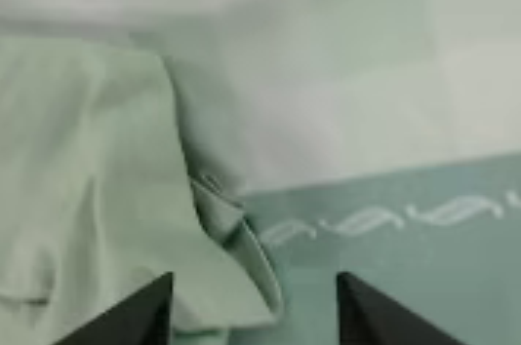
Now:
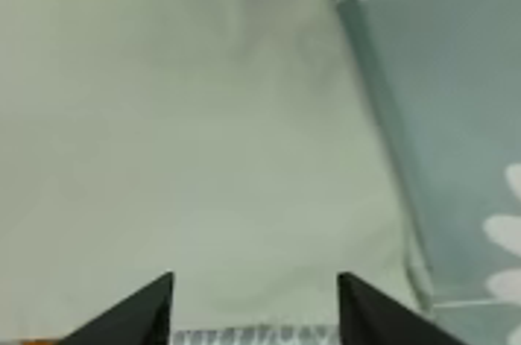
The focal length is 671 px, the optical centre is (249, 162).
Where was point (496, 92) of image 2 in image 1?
[517, 322]
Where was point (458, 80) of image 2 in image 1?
[483, 307]
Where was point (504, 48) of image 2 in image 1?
out of view
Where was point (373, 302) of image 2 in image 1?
on the gripper
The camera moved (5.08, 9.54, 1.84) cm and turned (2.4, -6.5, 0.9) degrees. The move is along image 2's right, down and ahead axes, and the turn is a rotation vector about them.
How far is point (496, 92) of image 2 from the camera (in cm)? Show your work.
Match in image 1: (517, 322)
Lens distortion: small
Corrected for the turn = (517, 322) rotated by (-2.4, 6.5, -0.9) degrees = (617, 357)
Disparity in y = 357 - 92 = 265 px
Pixels from centre = 357 - 162 = 195 px
Depth = (focal length × move down - pixels from centre × move ahead) / disparity = (671 × 9.54 - 195 × 1.84) / 265 = (6401.34 - 358.8) / 265 = 6042.54 / 265 = 22.8 cm
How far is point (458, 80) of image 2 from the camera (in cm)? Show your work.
Match in image 1: (483, 307)
Lens distortion: small
Corrected for the turn = (483, 307) rotated by (-2.4, 6.5, -0.9) degrees = (578, 340)
Disparity in y = 340 - 80 = 260 px
Pixels from centre = 340 - 162 = 178 px
Depth = (focal length × move down - pixels from centre × move ahead) / disparity = (671 × 9.54 - 178 × 1.84) / 260 = (6401.34 - 327.52) / 260 = 6073.82 / 260 = 23.4 cm
